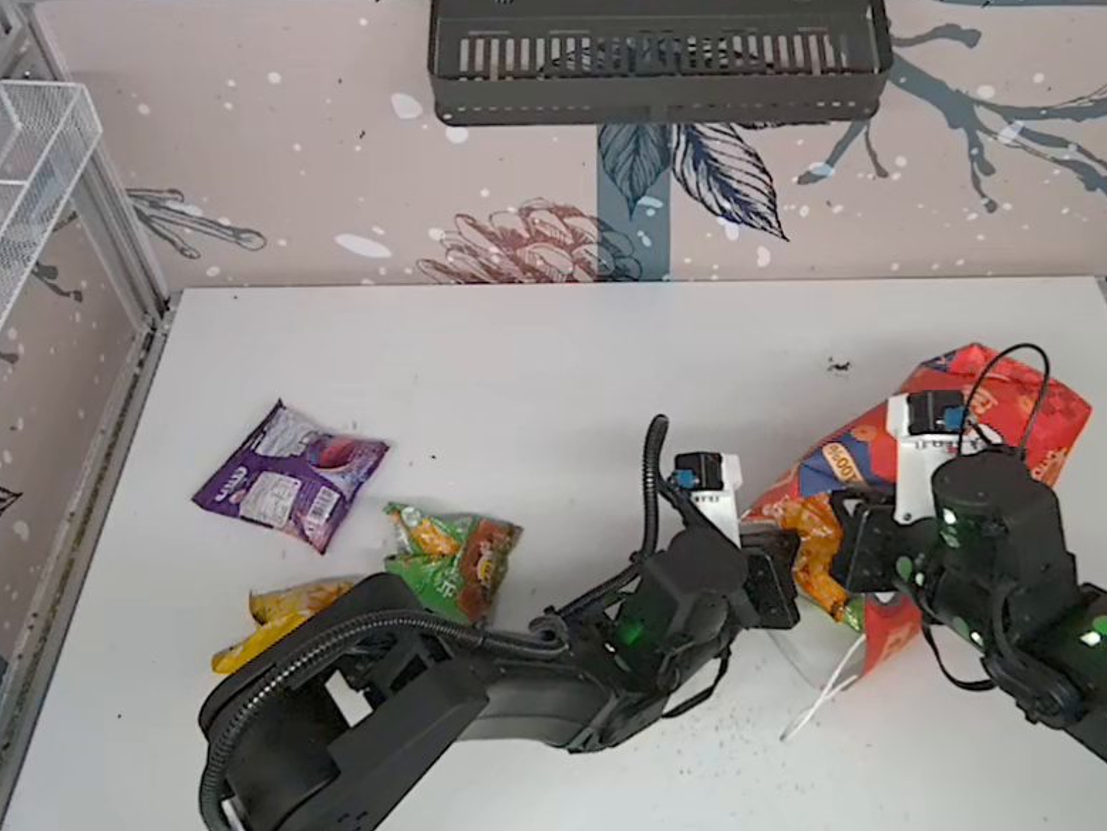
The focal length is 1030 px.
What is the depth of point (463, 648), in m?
0.549
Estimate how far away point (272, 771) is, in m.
0.489
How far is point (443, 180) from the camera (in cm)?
114.3
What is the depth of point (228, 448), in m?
1.068
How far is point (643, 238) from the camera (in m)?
1.225
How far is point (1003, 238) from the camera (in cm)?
122.0
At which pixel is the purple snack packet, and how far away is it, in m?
(289, 475), 1.015 m
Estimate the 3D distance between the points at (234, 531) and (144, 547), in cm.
9.2
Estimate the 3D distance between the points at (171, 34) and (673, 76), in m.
0.500
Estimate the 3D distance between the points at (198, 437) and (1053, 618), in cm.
85.0
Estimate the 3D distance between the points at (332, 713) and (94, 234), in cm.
83.8
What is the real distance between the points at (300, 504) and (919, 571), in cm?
58.9
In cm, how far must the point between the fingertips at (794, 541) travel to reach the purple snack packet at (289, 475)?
49.0
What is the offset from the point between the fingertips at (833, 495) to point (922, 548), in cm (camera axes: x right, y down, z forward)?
3.0, 2.1, -12.6
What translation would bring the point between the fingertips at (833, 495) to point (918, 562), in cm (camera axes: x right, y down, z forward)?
2.6, 3.0, -13.0
